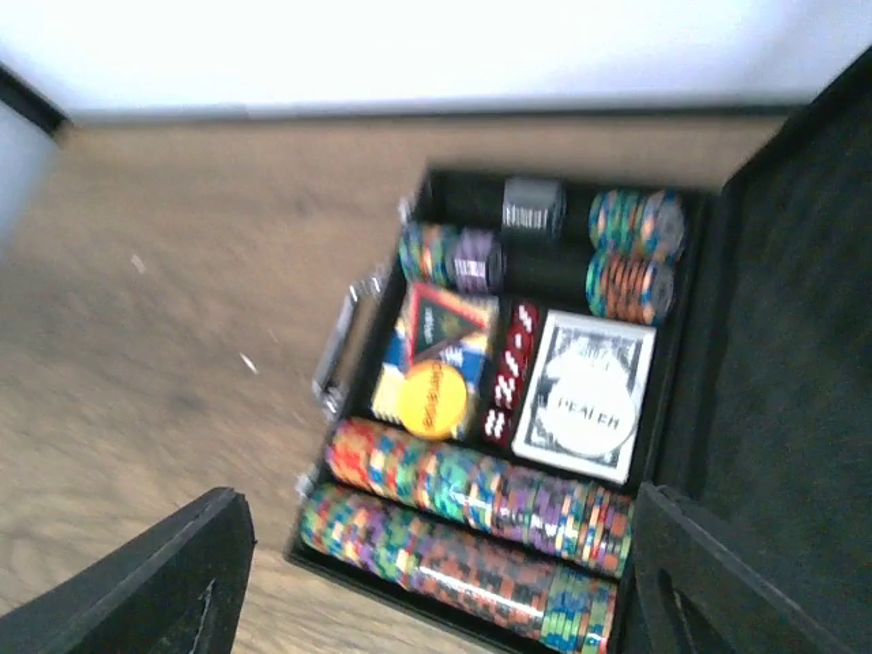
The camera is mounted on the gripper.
Quick one: is the white disc under 0.068 m wide? Answer yes or no.
yes

Camera-to-colourful card box range? (Unit: metres) A rough figure will do.
roughly 0.34 m

How much distance separates the camera from the white disc? (Unit: metres) A rough figure will do.
roughly 0.29 m

Let me check the distance from the white disc seen at [589, 406] to the colourful card box seen at [436, 356]. (Unit: metres) A rough figure will do.
roughly 0.10 m

